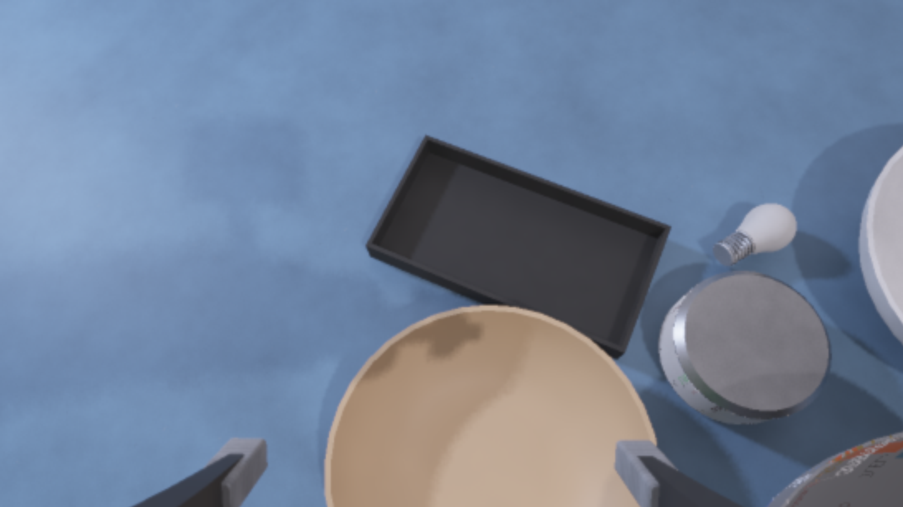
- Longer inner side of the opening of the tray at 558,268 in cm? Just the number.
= 16.4
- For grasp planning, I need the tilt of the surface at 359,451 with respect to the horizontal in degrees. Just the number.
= 48
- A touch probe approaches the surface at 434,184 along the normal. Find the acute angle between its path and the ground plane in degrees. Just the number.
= 90
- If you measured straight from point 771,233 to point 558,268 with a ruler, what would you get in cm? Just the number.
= 12.7
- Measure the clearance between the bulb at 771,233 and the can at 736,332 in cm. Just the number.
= 1.0
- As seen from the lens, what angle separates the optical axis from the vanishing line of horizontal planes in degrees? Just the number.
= 66
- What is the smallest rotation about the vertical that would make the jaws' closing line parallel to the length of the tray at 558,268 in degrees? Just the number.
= 24
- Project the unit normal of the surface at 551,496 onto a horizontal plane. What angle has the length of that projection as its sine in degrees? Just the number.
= 2
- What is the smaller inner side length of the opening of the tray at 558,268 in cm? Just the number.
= 8.3
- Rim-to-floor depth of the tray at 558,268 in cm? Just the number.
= 1.5
